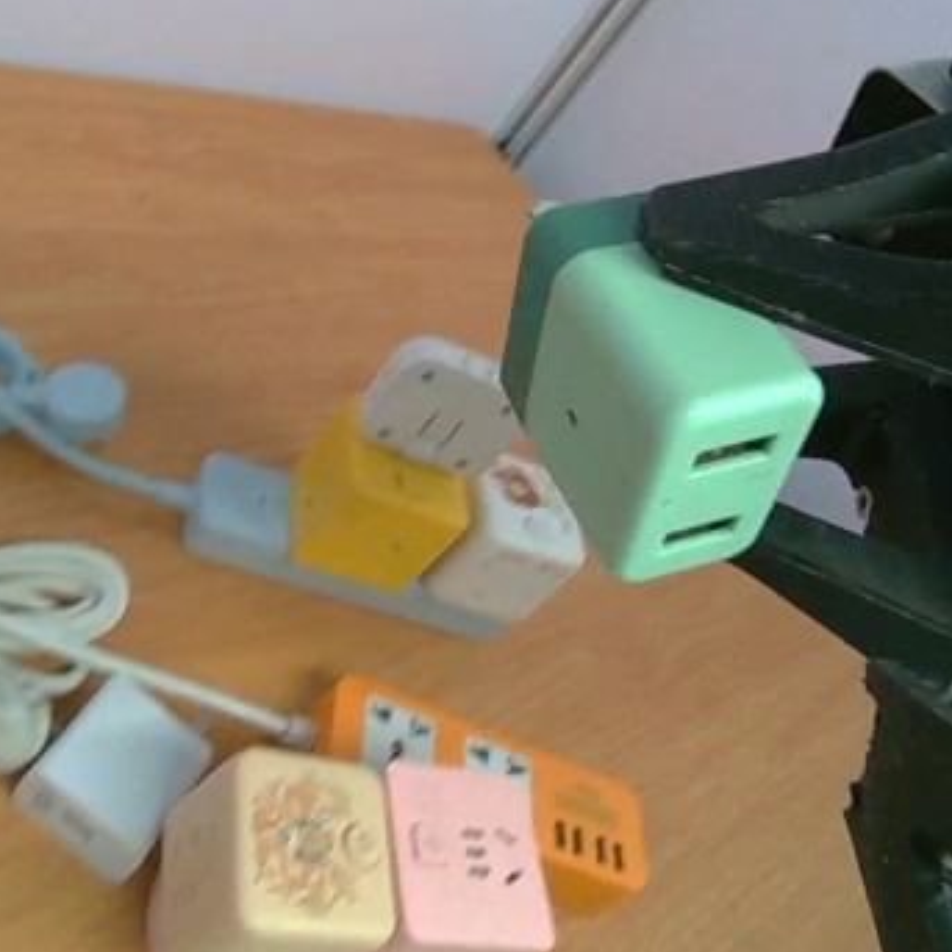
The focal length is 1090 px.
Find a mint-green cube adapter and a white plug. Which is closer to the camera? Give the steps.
Mint-green cube adapter: at (664, 401), depth ≈ 14.0 cm
White plug: at (109, 781), depth ≈ 37.8 cm
Compare the depths: 14.0 < 37.8
Closer to the camera: mint-green cube adapter
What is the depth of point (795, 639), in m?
0.704
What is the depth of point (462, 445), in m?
0.477
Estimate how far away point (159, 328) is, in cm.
58.9
